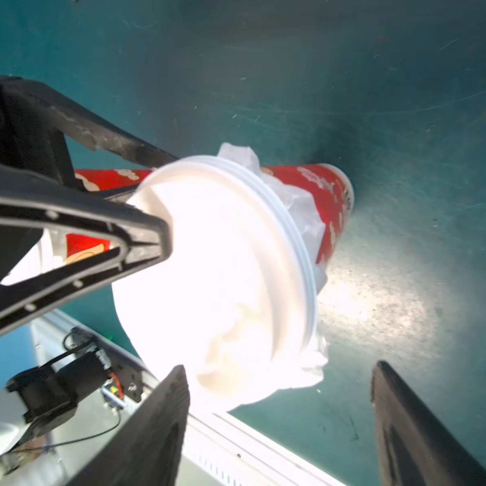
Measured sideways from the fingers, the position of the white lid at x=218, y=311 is 2.3 cm left.
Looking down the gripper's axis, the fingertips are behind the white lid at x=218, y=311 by 2.0 cm.
